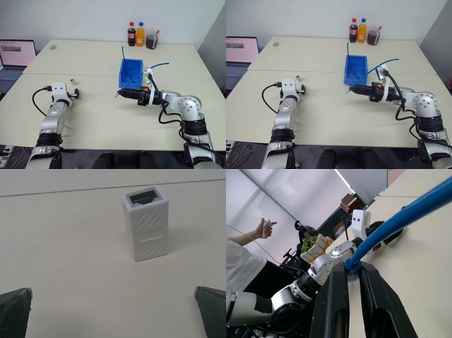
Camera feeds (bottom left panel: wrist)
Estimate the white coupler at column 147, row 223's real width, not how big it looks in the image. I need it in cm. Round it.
2 cm

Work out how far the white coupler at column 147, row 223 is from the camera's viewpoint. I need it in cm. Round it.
13 cm

